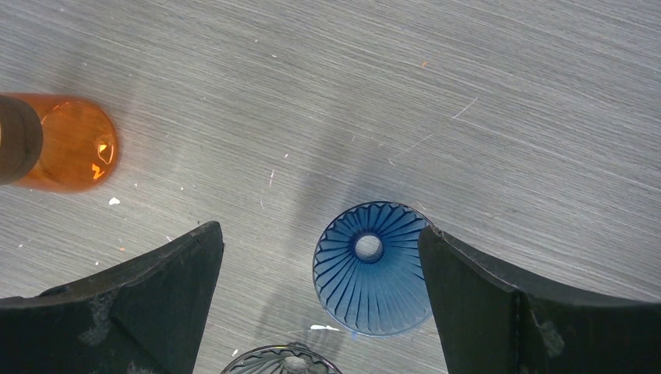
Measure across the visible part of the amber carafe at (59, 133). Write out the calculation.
Physical size: about 7.9 cm
Endpoints: (59, 95), (59, 192)
Size in pixels = 192 - 95 = 97 px
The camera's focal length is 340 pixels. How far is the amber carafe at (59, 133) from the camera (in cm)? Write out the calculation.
Distance = focal length * physical size / size in pixels = 340 * 7.9 / 97 = 27.7 cm
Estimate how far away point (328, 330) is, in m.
0.317
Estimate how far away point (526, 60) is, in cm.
29.7
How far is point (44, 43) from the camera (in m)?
0.314
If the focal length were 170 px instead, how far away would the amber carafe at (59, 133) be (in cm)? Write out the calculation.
Distance = focal length * physical size / size in pixels = 170 * 7.9 / 97 = 13.8 cm
